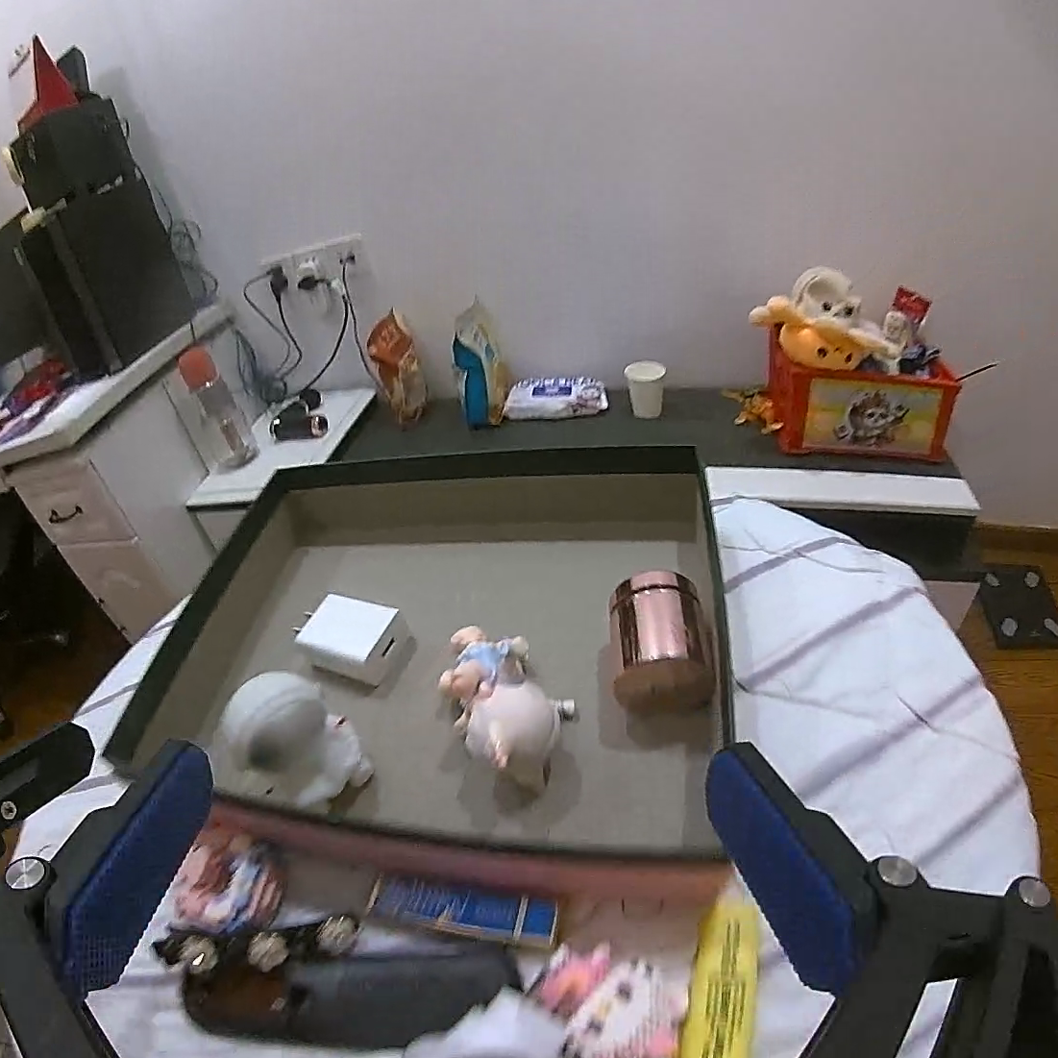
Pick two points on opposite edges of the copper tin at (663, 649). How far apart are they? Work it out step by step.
Real size: about 6.6 cm
Endpoints: (660, 571), (666, 713)
Size in pixels = sqrt((666 - 660)^2 + (713 - 571)^2) = 142 px
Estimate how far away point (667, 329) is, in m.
1.026
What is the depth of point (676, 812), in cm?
22.7
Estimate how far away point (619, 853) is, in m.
0.173
